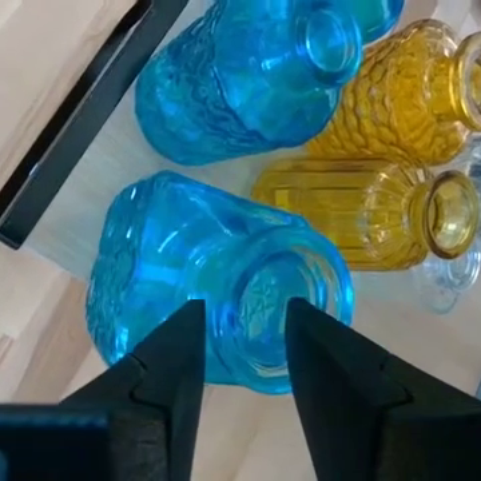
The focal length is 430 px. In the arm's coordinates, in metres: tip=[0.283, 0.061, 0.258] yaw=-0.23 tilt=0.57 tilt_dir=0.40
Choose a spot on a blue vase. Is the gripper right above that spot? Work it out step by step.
Blue vase: pixel (239, 84)
Where the gripper would land: (234, 314)
Gap right in the picture ≈ 0.021 m
Gap up in the picture ≈ 0.075 m
Picture right, in the arm's axes = (cos(yaw), sin(yaw)) = (cos(-0.23), sin(-0.23)) = (0.974, -0.228)
Picture up, in the arm's axes = (-sin(yaw), cos(yaw)) = (0.228, 0.974)
Move = gap right × picture right + gap up × picture up = 0.021 × (0.974, -0.228) + 0.075 × (0.228, 0.974) = (0.038, 0.068) m
Target = tip + move = (0.283, 0.061) + (0.038, 0.068) = (0.321, 0.129) m
Length of the move = √(0.038² + 0.068²) = 0.078 m
Lined up (within 0.02 m)? 0.078 ≥ 0.02, so no
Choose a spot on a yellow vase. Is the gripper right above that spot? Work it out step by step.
Yellow vase: pixel (393, 213)
Where the gripper would land: (234, 314)
Gap right in the picture ≈ 0.096 m
Gap up in the picture ≈ 0.031 m
Picture right, in the arm's axes = (cos(yaw), sin(yaw)) = (cos(-0.23), sin(-0.23)) = (0.974, -0.228)
Picture up, in the arm's axes = (-sin(yaw), cos(yaw)) = (0.228, 0.974)
Move = gap right × picture right + gap up × picture up = 0.096 × (0.974, -0.228) + 0.031 × (0.228, 0.974) = (0.101, 0.008) m
Target = tip + move = (0.283, 0.061) + (0.101, 0.008) = (0.384, 0.069) m
Length of the move = √(0.101² + 0.008²) = 0.101 m
Lined up (within 0.02 m)? 0.101 ≥ 0.02, so no
